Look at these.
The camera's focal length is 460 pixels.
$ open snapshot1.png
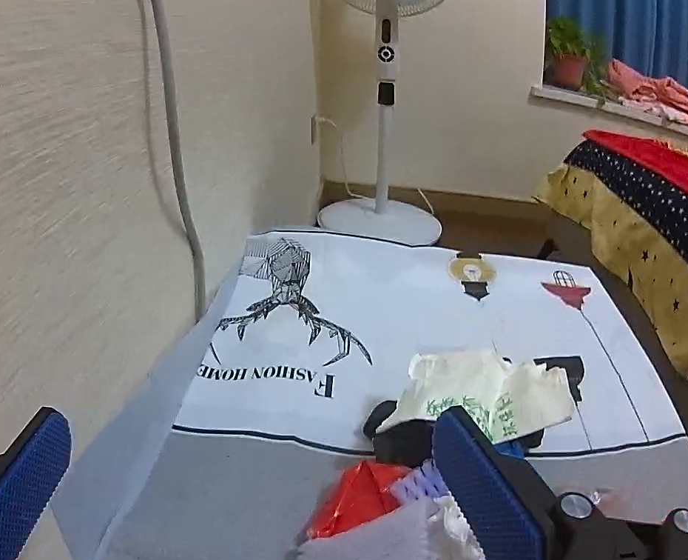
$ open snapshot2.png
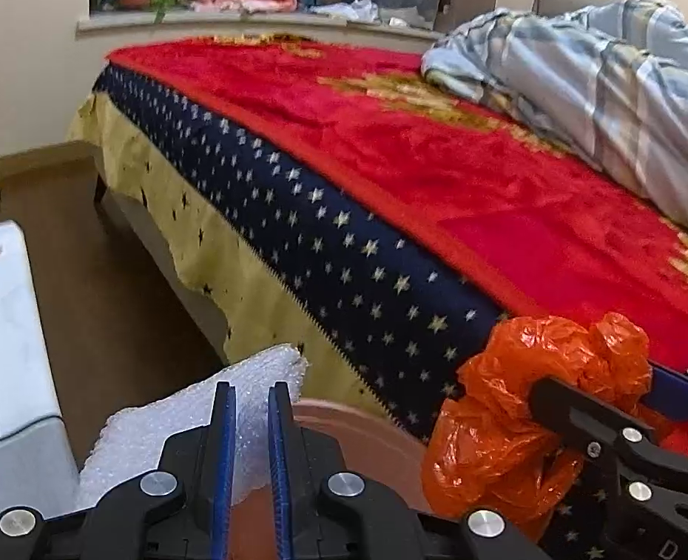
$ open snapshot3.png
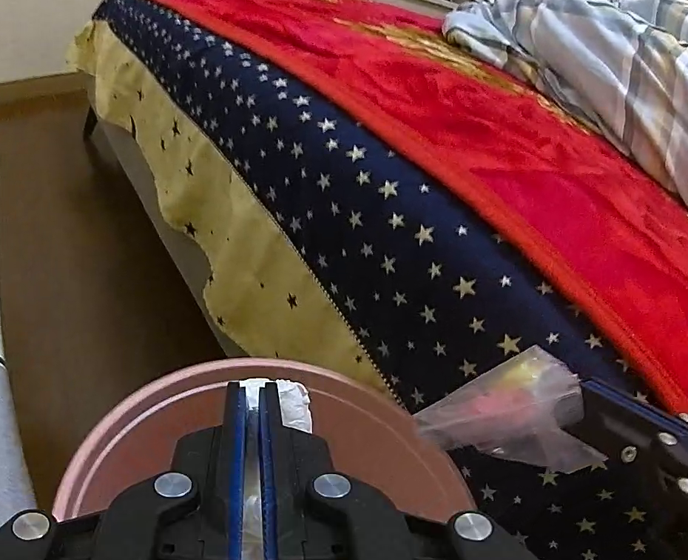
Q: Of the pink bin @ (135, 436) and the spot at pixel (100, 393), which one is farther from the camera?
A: the spot at pixel (100, 393)
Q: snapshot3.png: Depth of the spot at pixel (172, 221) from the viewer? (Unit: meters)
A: 0.512 meters
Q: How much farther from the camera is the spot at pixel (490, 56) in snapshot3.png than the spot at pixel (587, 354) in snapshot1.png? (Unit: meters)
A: 0.276 meters
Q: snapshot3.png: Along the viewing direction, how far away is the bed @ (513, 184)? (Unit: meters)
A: 0.282 meters
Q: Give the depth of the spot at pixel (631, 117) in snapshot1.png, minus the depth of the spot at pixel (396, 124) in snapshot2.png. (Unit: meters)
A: 0.933 meters
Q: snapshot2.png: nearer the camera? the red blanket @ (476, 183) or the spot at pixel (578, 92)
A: the red blanket @ (476, 183)
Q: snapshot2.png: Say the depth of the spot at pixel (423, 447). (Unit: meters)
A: 0.335 meters
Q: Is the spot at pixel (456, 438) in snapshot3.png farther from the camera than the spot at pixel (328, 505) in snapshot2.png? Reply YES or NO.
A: YES
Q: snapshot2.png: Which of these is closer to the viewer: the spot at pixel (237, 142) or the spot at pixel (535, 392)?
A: the spot at pixel (535, 392)
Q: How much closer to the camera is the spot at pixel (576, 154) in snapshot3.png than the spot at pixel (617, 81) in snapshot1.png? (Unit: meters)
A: 1.200 meters
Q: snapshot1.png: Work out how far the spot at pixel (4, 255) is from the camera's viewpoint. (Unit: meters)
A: 0.144 meters
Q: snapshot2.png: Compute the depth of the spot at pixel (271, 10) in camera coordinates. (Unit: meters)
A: 1.516 meters
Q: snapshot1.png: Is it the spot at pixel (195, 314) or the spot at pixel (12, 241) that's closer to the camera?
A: the spot at pixel (12, 241)
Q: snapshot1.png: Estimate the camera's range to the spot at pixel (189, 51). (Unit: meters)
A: 0.311 meters
